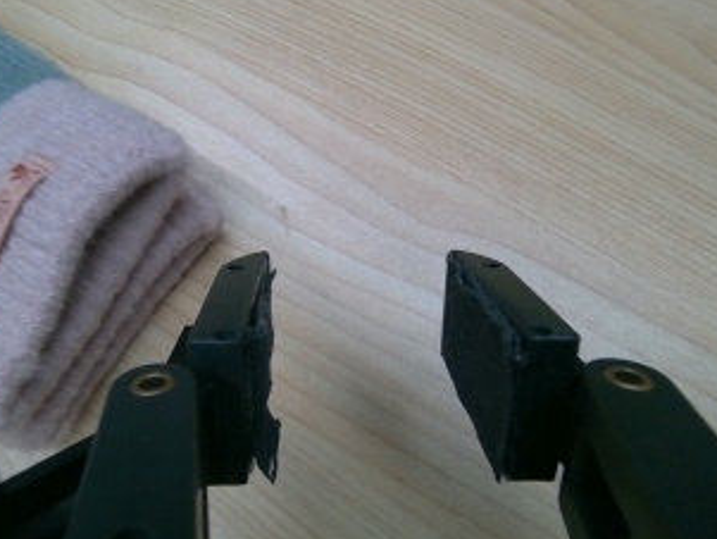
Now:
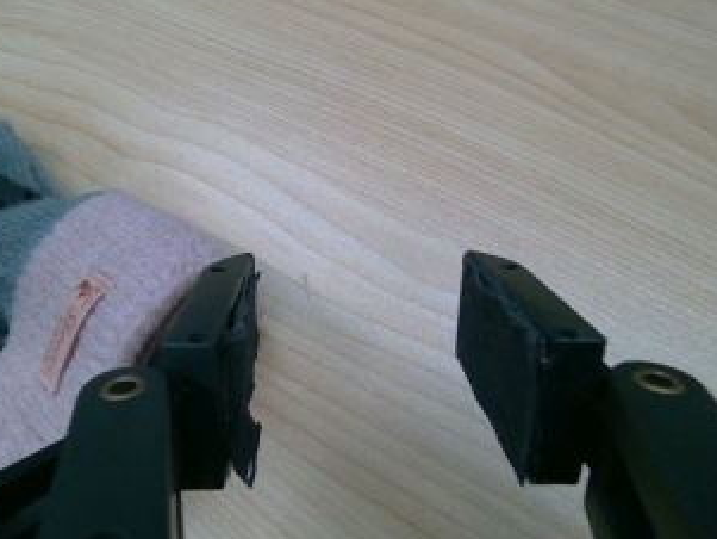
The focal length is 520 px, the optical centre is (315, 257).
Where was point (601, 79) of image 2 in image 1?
[610, 6]
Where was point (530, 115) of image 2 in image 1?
[533, 41]
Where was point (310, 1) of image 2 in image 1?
out of view
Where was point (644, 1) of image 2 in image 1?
out of view
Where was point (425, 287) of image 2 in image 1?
[417, 224]
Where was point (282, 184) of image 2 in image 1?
[258, 106]
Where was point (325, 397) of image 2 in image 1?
[305, 342]
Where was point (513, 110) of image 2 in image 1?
[516, 35]
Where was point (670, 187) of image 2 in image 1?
[680, 125]
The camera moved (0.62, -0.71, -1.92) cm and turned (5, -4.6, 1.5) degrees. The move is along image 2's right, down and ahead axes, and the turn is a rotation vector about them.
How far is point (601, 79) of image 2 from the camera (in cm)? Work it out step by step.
Match in image 1: (610, 6)
Lens distortion: small
With the camera's turn undone = (610, 6) rotated by (-5, 4.6, -1.5) degrees = (649, 41)
Parallax in x = 649 - 601 = 48 px
Pixels from centre = 649 - 315 = 334 px
Depth = (focal length * move right - pixels from centre * move ahead) / parallax = (520 * 0.62 - 334 * (-1.92)) / 48 = (322.4 - (-641.28)) / 48 = 963.68 / 48 = 20.1 cm
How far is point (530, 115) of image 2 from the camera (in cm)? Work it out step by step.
Match in image 1: (533, 41)
Lens distortion: small
With the camera's turn undone = (533, 41) rotated by (-5, 4.6, -1.5) degrees = (570, 80)
Parallax in x = 570 - 530 = 40 px
Pixels from centre = 570 - 315 = 255 px
Depth = (focal length * move right - pixels from centre * move ahead) / parallax = (520 * 0.62 - 255 * (-1.92)) / 40 = (322.4 - (-489.6)) / 40 = 812 / 40 = 20.3 cm
